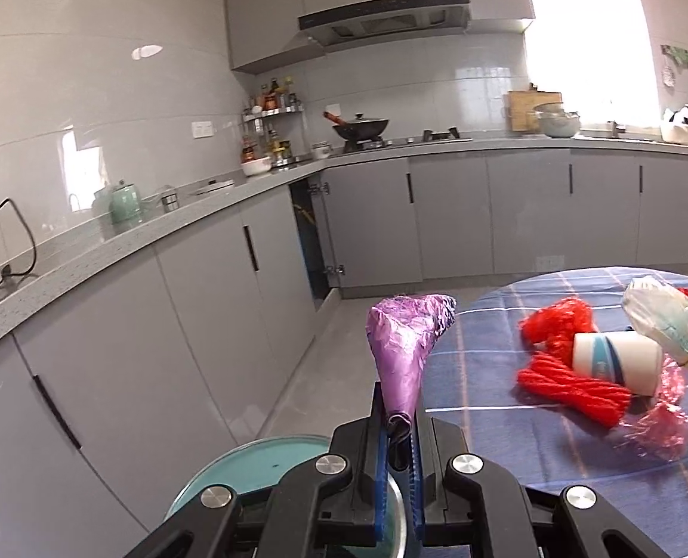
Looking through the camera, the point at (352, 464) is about 7.9 cm away.
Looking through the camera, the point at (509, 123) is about 202.6 cm away.
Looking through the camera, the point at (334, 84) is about 220.8 cm away.
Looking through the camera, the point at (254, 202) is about 119.8 cm away.
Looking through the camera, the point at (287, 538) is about 5.3 cm away.
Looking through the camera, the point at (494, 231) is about 177.5 cm away.
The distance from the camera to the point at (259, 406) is 112.9 cm.
